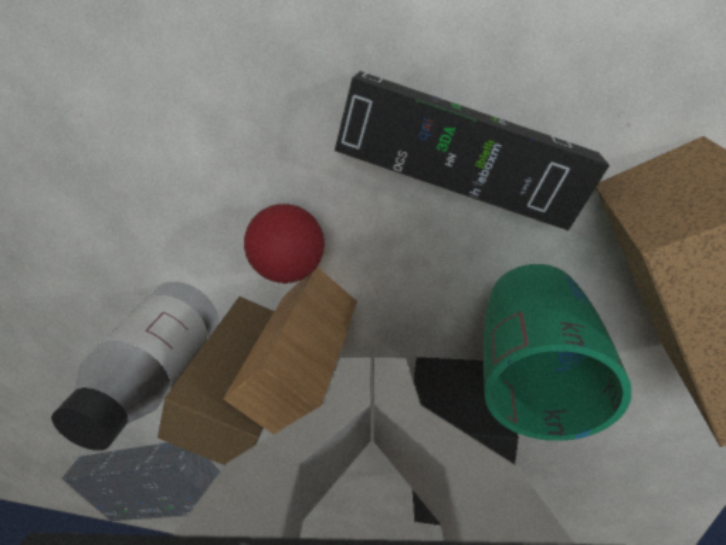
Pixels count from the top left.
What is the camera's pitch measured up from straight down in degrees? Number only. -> 34
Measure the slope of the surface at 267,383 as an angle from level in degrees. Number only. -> 1
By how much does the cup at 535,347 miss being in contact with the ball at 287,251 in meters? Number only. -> 0.086
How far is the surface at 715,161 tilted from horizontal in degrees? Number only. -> 90
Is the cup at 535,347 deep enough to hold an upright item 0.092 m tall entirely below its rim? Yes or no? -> no
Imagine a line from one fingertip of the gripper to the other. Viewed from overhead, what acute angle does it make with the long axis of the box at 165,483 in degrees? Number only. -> 24
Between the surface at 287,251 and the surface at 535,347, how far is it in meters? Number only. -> 0.112
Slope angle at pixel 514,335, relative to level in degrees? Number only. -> 89
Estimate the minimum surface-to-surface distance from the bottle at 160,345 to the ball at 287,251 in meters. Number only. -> 0.065
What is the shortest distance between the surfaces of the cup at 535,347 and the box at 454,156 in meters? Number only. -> 0.025
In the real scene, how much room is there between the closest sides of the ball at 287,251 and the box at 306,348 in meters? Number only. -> 0.006
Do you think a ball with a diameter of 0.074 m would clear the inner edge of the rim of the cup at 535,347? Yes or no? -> no
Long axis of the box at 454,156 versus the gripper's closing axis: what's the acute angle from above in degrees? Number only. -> 16
